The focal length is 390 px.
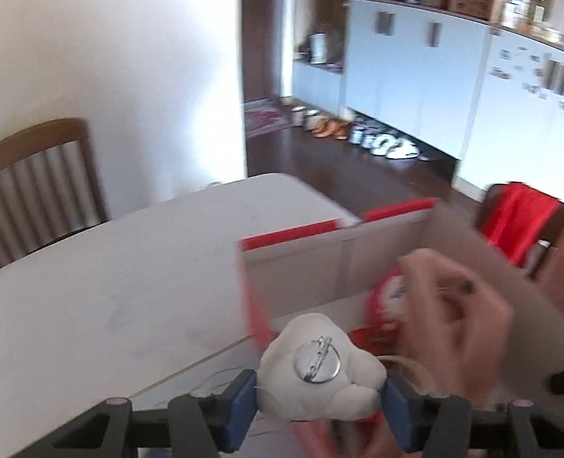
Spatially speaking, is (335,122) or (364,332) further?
(335,122)

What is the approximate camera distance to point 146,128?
107.8 cm

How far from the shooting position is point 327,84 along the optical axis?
2.481 metres

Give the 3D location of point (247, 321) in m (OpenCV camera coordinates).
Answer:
(-0.032, 0.084, 0.350)

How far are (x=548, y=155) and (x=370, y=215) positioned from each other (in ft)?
5.005

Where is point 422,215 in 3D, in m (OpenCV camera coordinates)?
(0.133, -0.015, 0.352)

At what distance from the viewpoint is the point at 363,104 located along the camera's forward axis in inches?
89.75

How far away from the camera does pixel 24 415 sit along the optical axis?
0.267m

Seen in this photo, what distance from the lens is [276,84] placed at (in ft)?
9.322

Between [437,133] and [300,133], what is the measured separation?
0.930m

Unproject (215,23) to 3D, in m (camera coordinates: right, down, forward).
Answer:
(-0.209, -0.618, 1.026)

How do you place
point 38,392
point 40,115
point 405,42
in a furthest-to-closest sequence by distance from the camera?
point 405,42
point 40,115
point 38,392

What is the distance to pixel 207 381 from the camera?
305mm

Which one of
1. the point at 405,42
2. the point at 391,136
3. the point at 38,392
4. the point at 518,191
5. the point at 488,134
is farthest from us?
the point at 391,136

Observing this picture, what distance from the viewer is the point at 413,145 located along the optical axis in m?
2.114

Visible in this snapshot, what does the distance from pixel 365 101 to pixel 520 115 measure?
40.41 inches

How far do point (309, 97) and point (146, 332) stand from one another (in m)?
2.591

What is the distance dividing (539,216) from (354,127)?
1.934 metres

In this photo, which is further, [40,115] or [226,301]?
[40,115]

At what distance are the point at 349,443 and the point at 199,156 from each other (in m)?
1.121

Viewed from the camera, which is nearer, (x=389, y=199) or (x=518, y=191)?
(x=518, y=191)

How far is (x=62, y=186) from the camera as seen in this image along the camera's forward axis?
928 millimetres

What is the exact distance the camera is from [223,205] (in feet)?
1.684
